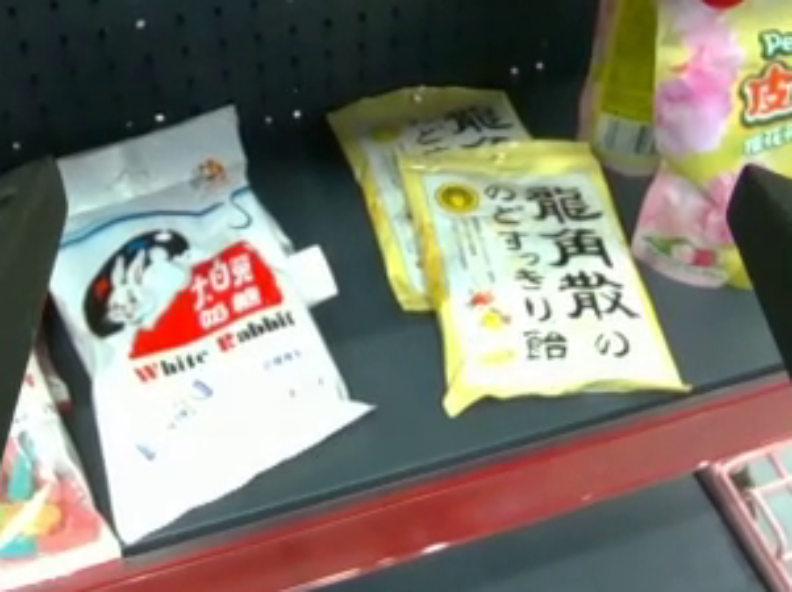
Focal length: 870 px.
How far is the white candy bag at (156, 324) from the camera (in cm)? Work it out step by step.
Physical size ~ 12.2 cm
Opposite edges: (82, 358), (288, 264)
Apparent size = sqrt((288 - 82)**2 + (358 - 264)**2) = 226 px
Depth = focal length * physical size / apparent size = 870 * 12.2 / 226 = 47.0 cm
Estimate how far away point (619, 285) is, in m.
0.51
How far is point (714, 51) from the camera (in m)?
0.45
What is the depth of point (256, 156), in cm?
61.4
